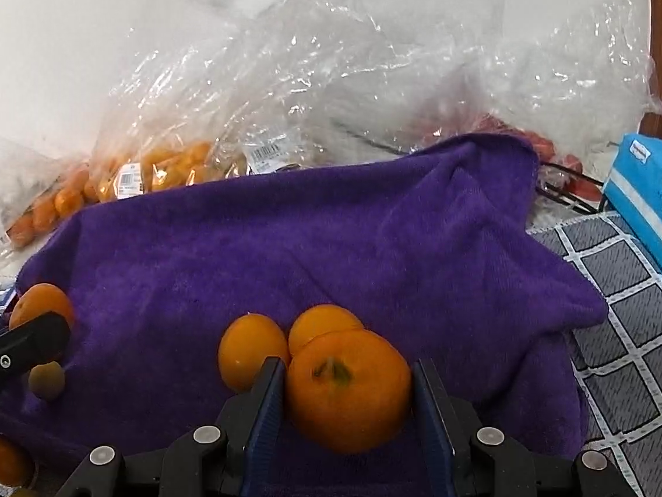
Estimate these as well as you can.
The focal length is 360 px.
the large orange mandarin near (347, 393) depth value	9.7 cm.
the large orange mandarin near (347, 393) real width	3.8 cm.
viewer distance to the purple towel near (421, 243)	19.9 cm.
